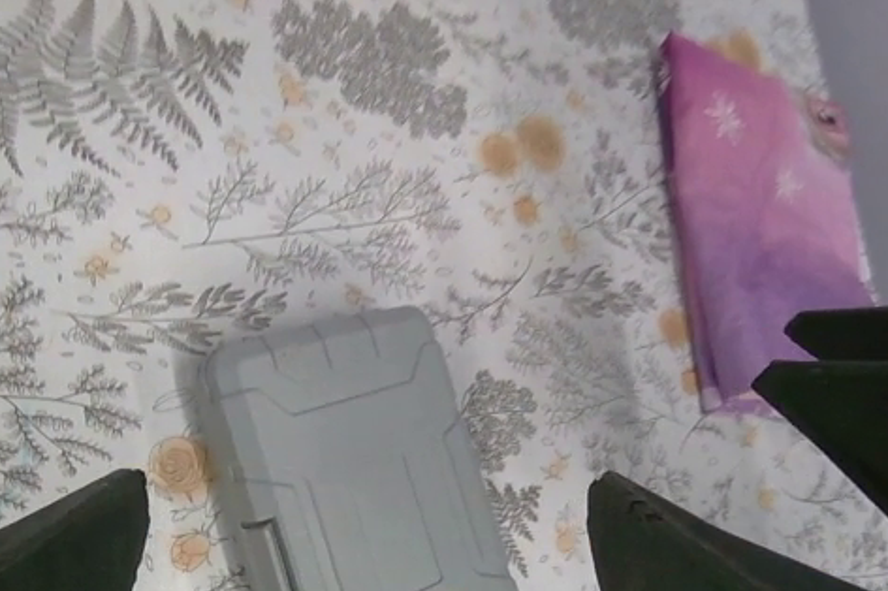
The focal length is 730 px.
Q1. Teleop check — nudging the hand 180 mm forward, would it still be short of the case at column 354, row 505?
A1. no

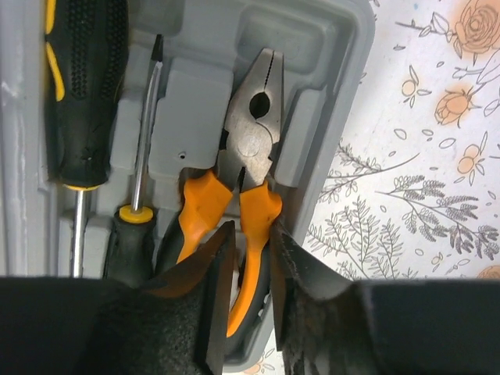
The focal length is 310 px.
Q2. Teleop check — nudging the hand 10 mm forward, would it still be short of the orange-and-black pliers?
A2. yes

